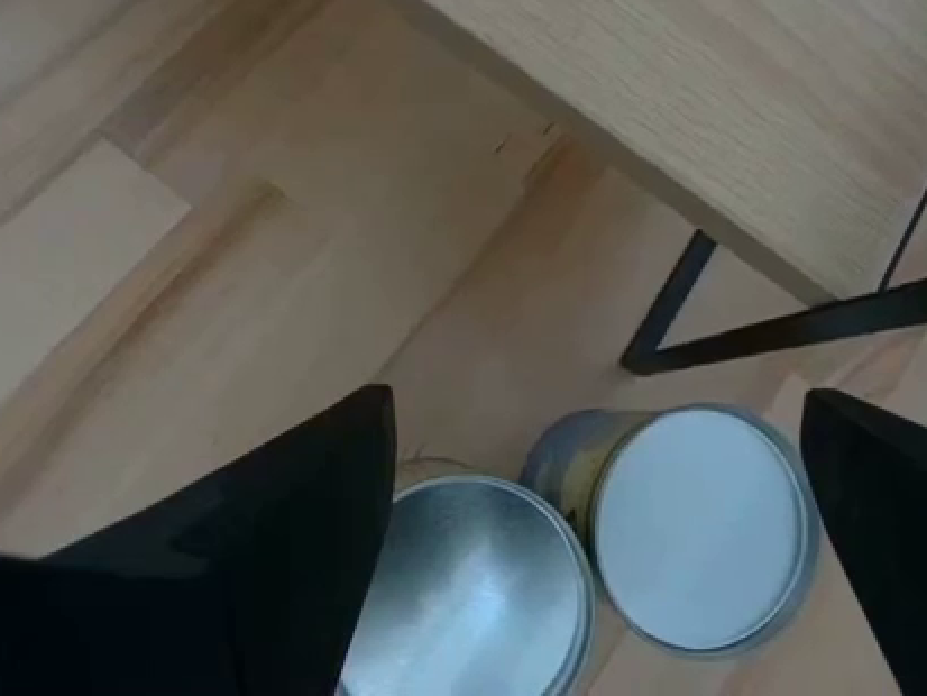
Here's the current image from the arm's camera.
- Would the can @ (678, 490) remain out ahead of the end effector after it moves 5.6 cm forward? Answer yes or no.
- yes
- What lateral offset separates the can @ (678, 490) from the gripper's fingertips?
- Roughly 1 in right.
